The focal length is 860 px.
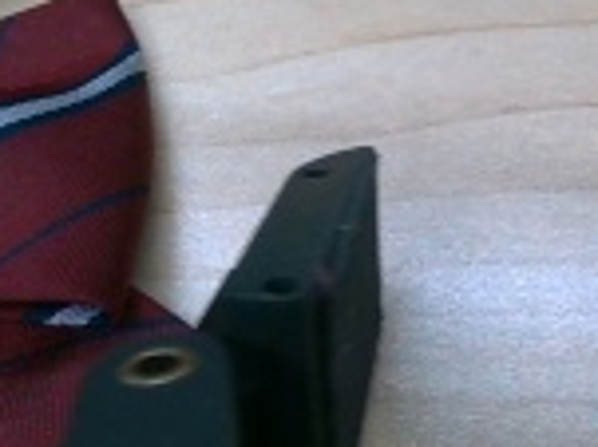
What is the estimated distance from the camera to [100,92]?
0.411ft

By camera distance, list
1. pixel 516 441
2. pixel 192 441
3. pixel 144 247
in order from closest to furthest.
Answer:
pixel 192 441 < pixel 516 441 < pixel 144 247

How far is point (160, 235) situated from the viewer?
12.3 cm

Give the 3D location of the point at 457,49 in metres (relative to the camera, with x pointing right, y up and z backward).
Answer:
(0.024, 0.027, -0.130)

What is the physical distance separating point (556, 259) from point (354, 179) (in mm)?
37

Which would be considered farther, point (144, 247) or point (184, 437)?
point (144, 247)

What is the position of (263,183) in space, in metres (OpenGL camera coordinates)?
(-0.004, 0.006, -0.124)

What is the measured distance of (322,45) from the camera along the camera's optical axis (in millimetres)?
134

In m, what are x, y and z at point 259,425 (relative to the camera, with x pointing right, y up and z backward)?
(-0.003, -0.017, -0.074)

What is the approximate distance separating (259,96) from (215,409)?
74 mm

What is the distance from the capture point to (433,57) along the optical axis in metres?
0.130

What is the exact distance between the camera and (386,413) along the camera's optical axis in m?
0.107

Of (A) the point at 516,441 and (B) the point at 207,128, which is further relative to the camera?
(B) the point at 207,128

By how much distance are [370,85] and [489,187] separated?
0.025 m

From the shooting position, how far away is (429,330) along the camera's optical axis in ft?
0.364

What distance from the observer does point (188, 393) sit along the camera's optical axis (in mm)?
66

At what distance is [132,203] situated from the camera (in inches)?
4.70

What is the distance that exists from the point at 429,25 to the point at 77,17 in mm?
52

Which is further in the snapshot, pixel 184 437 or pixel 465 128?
pixel 465 128

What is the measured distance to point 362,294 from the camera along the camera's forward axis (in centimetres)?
8.5

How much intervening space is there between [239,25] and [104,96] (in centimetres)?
2.6

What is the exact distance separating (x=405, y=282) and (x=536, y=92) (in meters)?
0.036

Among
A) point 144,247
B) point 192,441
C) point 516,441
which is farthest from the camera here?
point 144,247
